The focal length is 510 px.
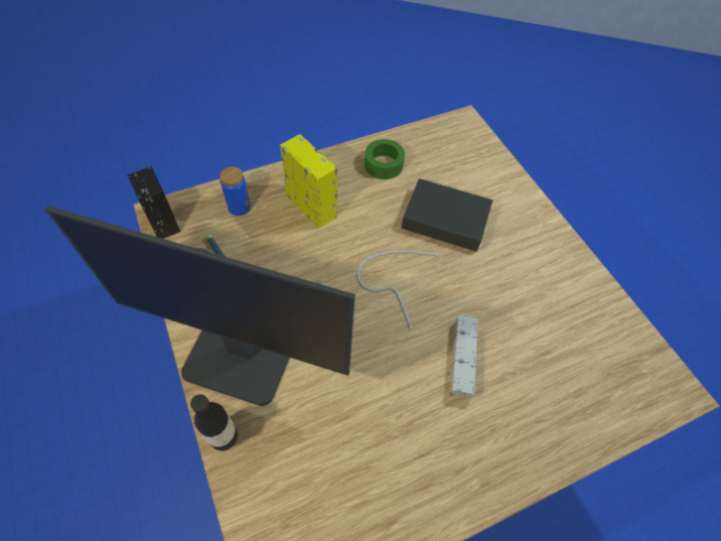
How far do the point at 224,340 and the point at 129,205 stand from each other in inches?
56.95

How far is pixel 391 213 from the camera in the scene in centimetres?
141.1

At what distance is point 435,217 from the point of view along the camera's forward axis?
4.421 feet

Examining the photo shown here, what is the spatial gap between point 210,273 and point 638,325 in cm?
102.9

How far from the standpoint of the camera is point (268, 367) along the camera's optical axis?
1.150m

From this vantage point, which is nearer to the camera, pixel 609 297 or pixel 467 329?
pixel 467 329

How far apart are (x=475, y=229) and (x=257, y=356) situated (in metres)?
0.638

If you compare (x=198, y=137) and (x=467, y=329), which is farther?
(x=198, y=137)

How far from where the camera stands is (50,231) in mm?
2173

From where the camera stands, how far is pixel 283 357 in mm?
1164

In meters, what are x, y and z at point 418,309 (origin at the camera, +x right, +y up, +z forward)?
(0.143, -0.095, 1.257)

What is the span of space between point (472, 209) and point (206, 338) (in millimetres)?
756

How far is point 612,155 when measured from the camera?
2560 millimetres

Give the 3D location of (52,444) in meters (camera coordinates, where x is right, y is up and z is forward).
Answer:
(-1.049, -0.591, 1.716)

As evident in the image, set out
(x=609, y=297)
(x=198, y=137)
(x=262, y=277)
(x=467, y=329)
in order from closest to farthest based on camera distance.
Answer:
(x=262, y=277), (x=467, y=329), (x=609, y=297), (x=198, y=137)

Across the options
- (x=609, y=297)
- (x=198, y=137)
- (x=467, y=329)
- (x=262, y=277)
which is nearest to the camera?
(x=262, y=277)

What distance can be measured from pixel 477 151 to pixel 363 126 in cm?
116.0

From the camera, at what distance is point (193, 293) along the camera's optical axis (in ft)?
3.004

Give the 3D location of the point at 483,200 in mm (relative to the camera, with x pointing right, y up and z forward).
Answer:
(333, 191, 1387)

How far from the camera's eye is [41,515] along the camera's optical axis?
1.602 m

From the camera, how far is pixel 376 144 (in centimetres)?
148.4

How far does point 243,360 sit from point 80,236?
1.475 feet
